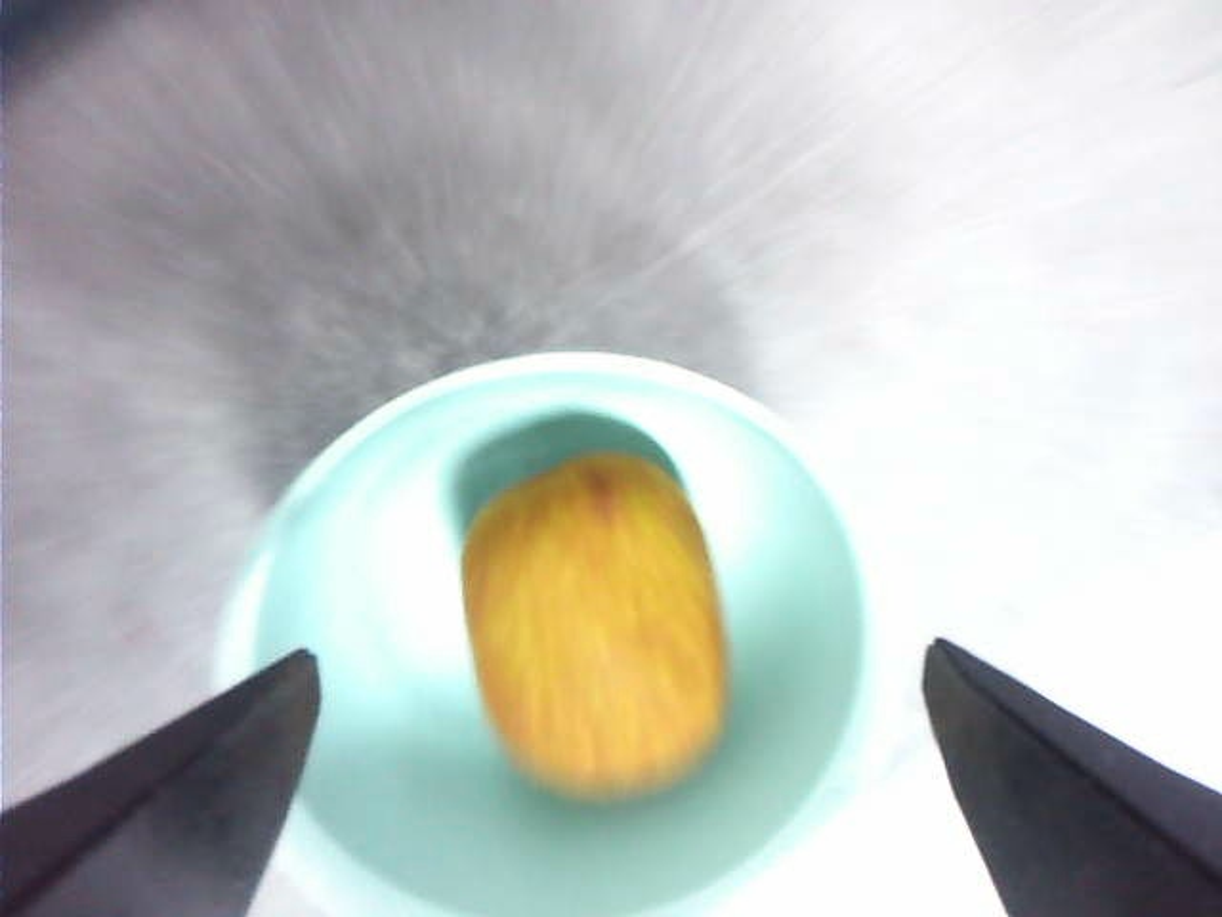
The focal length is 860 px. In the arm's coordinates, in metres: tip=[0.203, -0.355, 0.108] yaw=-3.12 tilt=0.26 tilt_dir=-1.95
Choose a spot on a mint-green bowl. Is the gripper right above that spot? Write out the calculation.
Mint-green bowl: at (413, 820)
Where the gripper would land: (604, 578)
Offset right in the picture ≈ -0.041 m
Offset up in the picture ≈ -0.055 m
Picture right, in the arm's axes = (cos(yaw), sin(yaw)) = (cos(-3.12), sin(-3.12)) = (-1.000, -0.022)
Picture up, in the arm's axes = (-sin(yaw), cos(yaw)) = (0.022, -1.000)
Move = offset right * picture right + offset up * picture up = -0.041 * (-1.000, -0.022) + (-0.055) * (0.022, -1.000) = (0.040, 0.056) m
Target = tip + move = (0.203, -0.355) + (0.040, 0.056) = (0.243, -0.299) m
Distance to move = sqrt(0.040^2 + 0.056^2) = 0.069 m
Lined up (within 0.02 m)? 0.069 >= 0.02, so no
